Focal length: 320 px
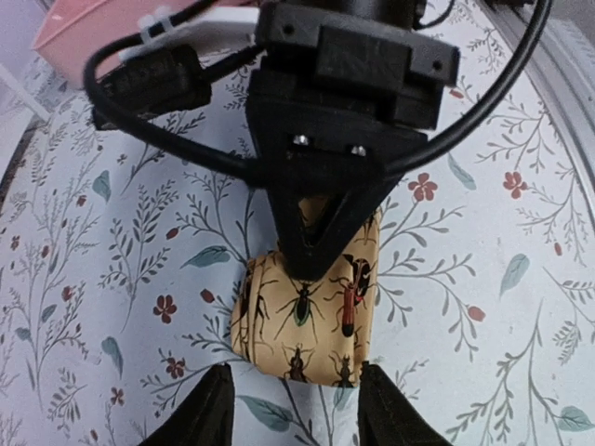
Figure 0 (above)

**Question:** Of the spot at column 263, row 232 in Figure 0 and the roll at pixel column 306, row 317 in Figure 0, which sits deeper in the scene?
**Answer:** the spot at column 263, row 232 in Figure 0

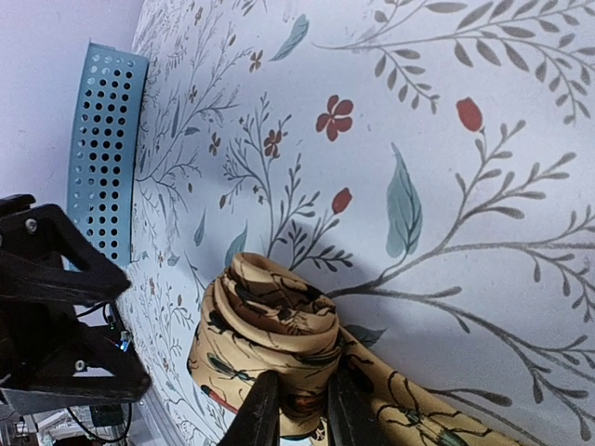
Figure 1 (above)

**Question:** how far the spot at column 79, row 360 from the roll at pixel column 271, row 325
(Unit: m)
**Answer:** approximately 0.130 m

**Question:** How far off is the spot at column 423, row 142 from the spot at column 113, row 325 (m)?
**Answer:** approximately 0.536 m

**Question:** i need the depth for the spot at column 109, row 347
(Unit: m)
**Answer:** approximately 0.130 m

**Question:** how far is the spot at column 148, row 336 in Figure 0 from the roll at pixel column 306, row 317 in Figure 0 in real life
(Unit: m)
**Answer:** approximately 0.106 m

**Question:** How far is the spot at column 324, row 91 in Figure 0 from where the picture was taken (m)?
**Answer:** approximately 0.101 m

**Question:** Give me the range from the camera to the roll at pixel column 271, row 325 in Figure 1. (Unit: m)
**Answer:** approximately 0.086 m

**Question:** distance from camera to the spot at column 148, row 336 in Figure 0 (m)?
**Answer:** approximately 0.168 m

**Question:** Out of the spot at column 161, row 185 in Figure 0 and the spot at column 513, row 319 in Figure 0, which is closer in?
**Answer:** the spot at column 513, row 319 in Figure 0

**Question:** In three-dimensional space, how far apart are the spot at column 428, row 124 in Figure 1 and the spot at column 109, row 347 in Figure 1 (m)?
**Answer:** approximately 0.166 m

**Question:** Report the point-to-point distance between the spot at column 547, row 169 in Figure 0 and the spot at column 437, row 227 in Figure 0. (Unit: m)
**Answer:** approximately 0.098 m

